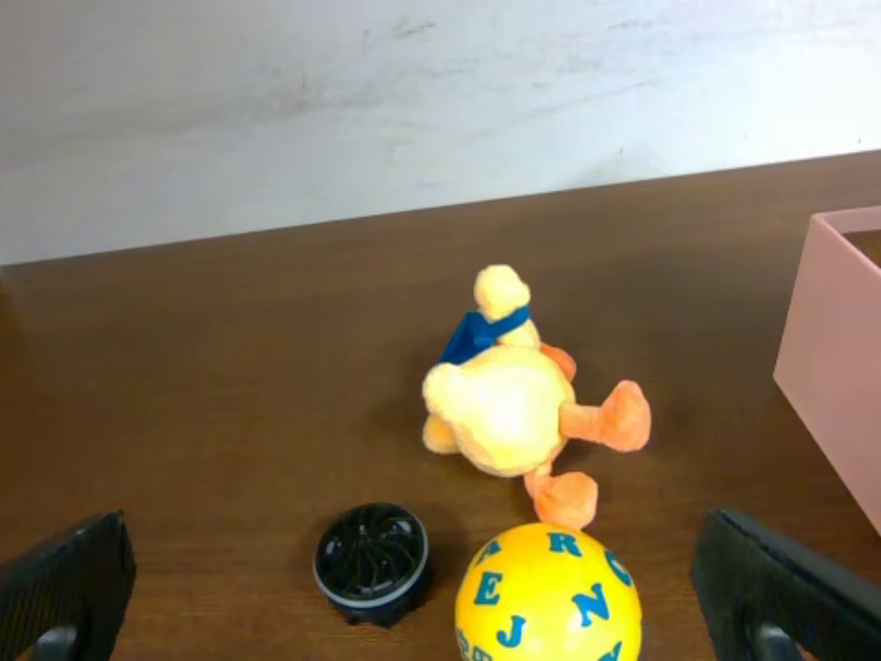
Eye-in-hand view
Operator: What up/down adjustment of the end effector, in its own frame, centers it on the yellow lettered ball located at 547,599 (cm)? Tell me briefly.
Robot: You'd move 10.2 centimeters down.
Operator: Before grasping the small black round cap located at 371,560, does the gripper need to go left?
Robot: yes
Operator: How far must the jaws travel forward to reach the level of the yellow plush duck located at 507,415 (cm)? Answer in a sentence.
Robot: Projected onto the approach axis, the distance from the fingertips to the yellow plush duck located at 507,415 comes to 16.8 centimeters.
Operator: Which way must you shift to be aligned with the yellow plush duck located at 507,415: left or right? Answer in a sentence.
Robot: To reach the yellow plush duck located at 507,415, the hand has to go right.
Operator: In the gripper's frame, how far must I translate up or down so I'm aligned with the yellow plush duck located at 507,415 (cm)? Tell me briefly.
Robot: Shift 8.9 centimeters down.
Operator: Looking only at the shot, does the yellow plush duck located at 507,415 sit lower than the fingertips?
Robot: No.
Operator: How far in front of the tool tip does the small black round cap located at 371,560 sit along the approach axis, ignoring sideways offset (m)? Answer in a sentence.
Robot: The fingertips would draw even with the small black round cap located at 371,560 after a forward move of 0.119 meters.
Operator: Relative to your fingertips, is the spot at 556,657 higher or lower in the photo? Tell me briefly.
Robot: In the photo, the spot at 556,657 appears lower than the fingertips.
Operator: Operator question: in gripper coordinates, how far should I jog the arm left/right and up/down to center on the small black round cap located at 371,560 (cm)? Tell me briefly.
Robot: Move 1.9 centimeters left and 13.2 centimeters down.
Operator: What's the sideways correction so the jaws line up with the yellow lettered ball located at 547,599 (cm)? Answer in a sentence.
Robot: The lateral offset of the yellow lettered ball located at 547,599 from the gripper fingertips is 4.6 centimeters right.
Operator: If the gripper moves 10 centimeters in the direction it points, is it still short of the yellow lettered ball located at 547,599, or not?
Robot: no
